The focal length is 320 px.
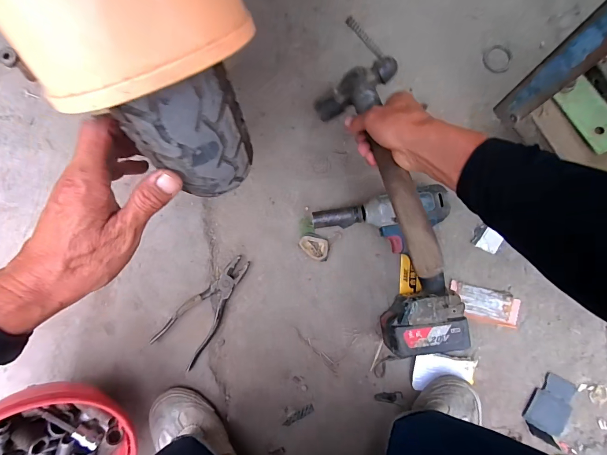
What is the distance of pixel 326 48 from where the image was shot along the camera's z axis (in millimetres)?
545

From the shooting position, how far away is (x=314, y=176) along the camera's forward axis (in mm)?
538

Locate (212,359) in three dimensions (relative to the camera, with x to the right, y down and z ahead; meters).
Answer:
(-0.150, 0.217, 0.518)

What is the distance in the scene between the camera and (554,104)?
1.395 ft

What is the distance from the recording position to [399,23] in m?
0.538

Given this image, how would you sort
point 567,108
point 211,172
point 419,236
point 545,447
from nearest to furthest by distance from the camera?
1. point 211,172
2. point 419,236
3. point 567,108
4. point 545,447

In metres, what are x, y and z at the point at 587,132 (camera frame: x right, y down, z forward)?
(0.371, -0.124, 0.411)

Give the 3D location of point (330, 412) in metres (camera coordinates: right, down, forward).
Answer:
(0.043, 0.298, 0.506)

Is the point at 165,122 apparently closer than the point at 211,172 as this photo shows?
Yes

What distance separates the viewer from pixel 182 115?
0.207 metres

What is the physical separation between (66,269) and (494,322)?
1.835 feet

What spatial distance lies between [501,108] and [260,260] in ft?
1.366

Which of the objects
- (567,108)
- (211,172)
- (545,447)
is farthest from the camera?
(545,447)

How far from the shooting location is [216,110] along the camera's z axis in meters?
0.222

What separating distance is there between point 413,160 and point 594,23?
188 millimetres

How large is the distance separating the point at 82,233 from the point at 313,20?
20.53 inches

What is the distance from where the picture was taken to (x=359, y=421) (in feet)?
1.657

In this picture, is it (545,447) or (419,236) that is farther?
(545,447)

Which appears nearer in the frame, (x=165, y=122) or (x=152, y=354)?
(x=165, y=122)

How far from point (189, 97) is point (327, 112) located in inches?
11.69

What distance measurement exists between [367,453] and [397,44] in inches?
26.67

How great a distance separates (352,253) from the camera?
524 millimetres

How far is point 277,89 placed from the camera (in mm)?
550
